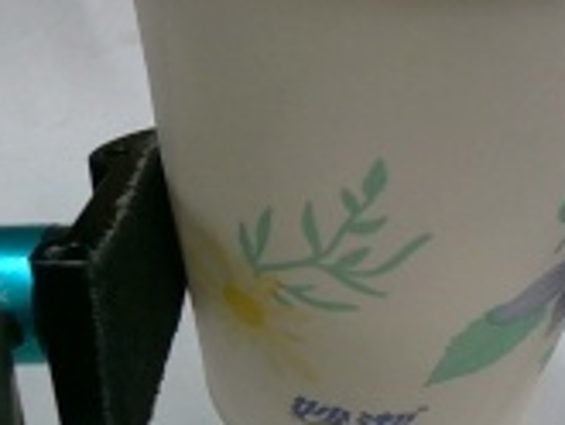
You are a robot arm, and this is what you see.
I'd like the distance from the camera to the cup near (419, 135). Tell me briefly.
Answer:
6.0 centimeters, roughly.
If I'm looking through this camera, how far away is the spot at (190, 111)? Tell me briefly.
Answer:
Close to 7.0 centimeters.
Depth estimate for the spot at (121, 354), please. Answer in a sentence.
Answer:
It's about 7.8 centimeters away.
